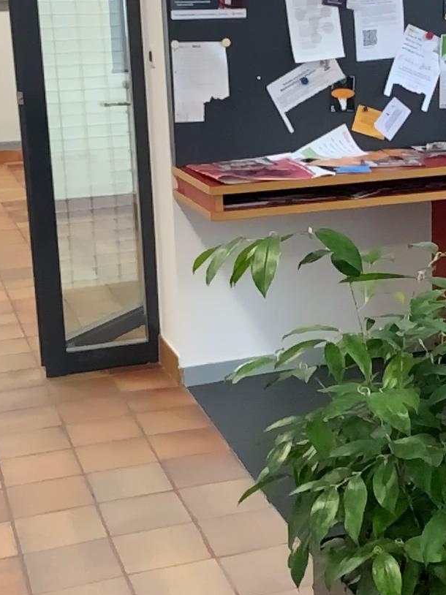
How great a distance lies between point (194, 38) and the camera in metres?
4.40

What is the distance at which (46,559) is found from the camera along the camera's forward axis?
332 cm

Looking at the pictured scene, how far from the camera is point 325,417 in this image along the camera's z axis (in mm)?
1897

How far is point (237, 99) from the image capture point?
14.8 feet

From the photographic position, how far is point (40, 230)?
478 cm

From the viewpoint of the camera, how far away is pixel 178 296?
4660mm

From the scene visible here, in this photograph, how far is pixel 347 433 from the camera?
1.88 metres

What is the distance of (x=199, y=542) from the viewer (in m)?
3.35
